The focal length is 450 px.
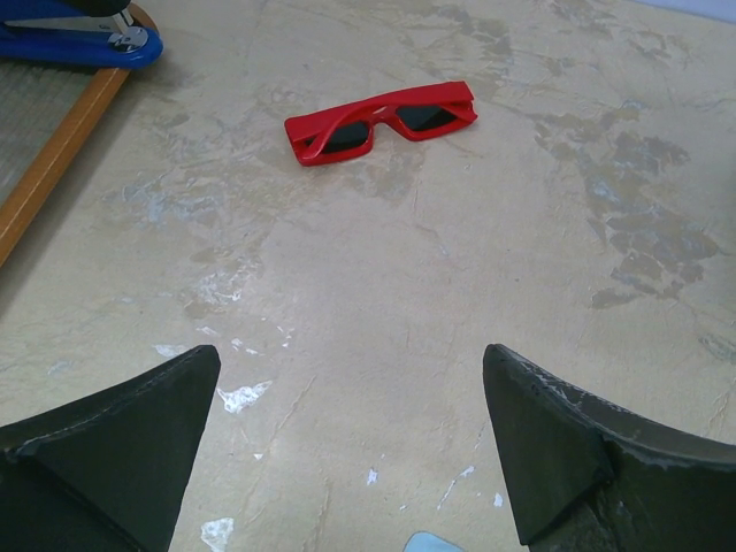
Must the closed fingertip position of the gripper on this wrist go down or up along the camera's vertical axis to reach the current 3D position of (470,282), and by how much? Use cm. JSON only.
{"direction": "up", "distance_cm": 2.3}

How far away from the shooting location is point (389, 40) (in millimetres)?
389

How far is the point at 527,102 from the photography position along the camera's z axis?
0.370 m

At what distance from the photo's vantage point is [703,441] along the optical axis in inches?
2.94

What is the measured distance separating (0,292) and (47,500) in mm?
275

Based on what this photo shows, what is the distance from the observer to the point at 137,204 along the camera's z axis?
30.6 cm

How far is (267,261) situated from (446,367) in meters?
0.134

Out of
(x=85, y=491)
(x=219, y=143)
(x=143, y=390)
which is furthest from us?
(x=219, y=143)

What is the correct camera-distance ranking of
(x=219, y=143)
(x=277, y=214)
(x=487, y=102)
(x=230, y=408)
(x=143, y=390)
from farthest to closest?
(x=487, y=102), (x=219, y=143), (x=277, y=214), (x=230, y=408), (x=143, y=390)

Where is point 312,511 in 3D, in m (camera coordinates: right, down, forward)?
(-0.033, 0.124, 0.239)

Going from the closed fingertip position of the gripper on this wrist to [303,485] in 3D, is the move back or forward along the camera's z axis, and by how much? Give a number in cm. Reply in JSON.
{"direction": "forward", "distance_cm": 9.5}

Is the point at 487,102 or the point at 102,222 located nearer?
the point at 102,222

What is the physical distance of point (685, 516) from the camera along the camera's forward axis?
0.055 metres

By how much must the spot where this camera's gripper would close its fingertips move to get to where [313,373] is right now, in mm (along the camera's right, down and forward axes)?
(-28, 31, 120)

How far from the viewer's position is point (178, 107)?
343mm

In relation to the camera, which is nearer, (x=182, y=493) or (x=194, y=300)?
(x=182, y=493)

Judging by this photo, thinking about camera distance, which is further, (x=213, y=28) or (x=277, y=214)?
(x=213, y=28)

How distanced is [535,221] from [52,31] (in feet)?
1.218

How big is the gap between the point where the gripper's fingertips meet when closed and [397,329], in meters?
0.137

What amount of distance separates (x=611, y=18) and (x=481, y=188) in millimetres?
251

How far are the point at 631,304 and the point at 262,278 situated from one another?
0.814 ft

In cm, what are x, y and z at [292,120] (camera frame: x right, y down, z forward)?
(-5.9, -11.7, 32.6)

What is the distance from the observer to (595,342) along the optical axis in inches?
11.37

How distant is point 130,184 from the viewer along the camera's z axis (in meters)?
0.312

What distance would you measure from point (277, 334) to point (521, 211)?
0.193m

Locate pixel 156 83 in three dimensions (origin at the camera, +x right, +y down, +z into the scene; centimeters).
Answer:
(-17.2, -15.6, 35.1)

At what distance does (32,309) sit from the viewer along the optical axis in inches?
10.69
